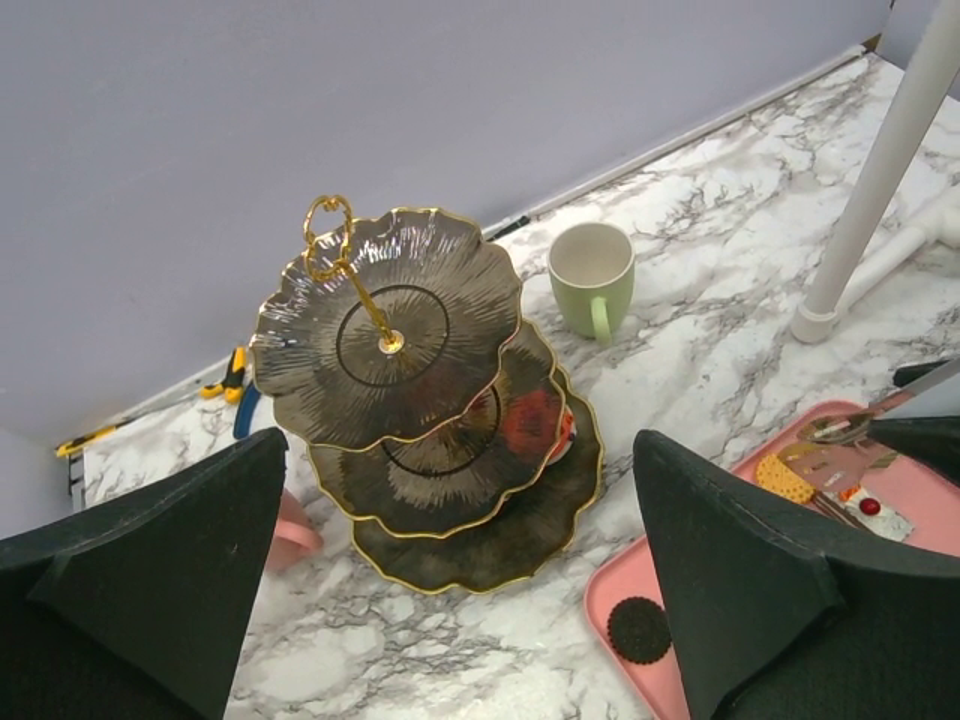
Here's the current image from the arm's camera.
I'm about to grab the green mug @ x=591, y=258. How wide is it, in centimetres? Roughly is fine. 8 cm
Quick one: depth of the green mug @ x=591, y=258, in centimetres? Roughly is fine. 59 cm
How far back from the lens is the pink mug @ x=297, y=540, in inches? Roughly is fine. 19 in
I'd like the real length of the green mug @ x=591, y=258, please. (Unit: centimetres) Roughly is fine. 11 cm
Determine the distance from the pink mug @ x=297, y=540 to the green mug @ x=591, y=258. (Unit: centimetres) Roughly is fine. 38 cm
